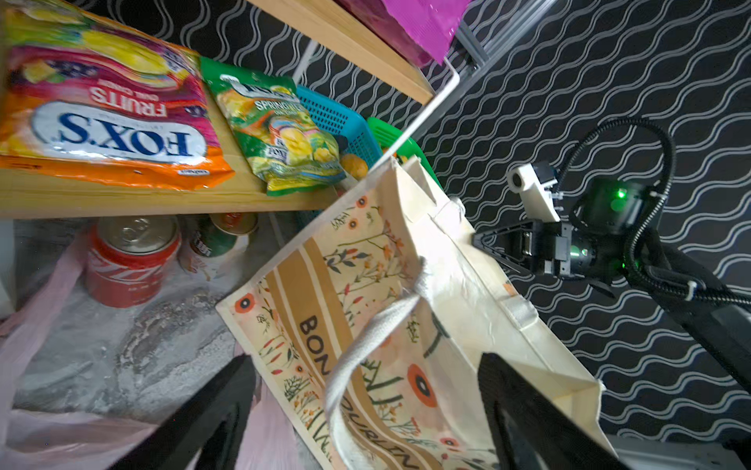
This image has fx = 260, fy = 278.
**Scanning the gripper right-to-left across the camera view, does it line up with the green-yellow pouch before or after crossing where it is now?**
after

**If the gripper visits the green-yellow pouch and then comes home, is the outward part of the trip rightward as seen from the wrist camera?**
no

